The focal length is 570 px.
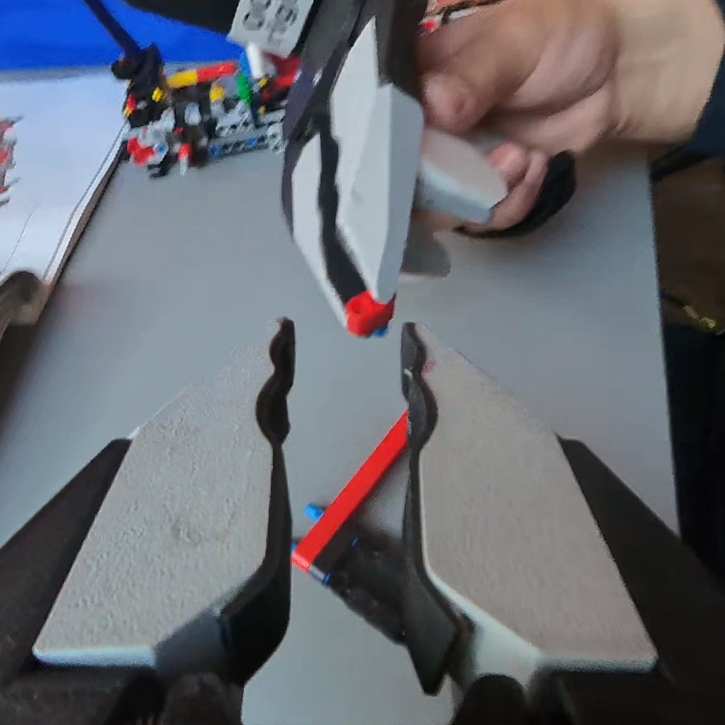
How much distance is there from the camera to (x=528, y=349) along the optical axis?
0.849 ft

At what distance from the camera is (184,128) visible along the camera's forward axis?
0.369 meters

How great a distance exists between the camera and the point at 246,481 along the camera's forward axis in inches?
3.36

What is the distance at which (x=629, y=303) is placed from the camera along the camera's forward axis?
0.269m

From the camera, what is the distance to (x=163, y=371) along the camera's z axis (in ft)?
0.899

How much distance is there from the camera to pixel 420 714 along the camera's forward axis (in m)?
0.175

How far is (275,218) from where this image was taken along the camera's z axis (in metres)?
0.337

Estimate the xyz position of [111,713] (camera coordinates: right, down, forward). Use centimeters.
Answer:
(-2.6, 3.6, 5.7)

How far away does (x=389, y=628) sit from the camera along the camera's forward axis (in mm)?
187

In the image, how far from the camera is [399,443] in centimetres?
22.8
